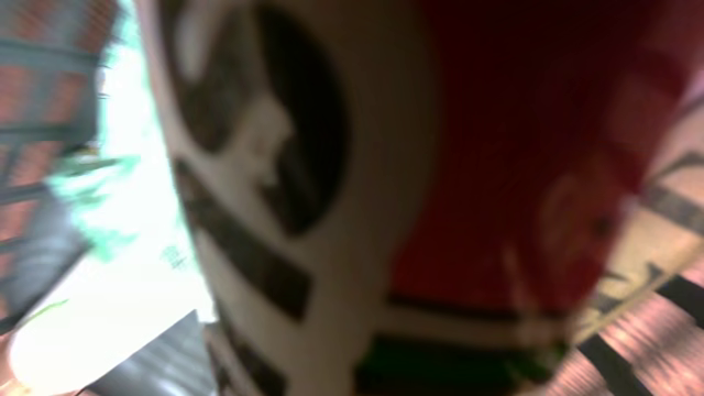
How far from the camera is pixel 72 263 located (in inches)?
7.70

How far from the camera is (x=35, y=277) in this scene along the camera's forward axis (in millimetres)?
196

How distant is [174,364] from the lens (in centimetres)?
22.9

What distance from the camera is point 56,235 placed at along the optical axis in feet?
0.623

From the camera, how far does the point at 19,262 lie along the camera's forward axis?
0.625ft

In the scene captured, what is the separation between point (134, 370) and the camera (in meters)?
0.228
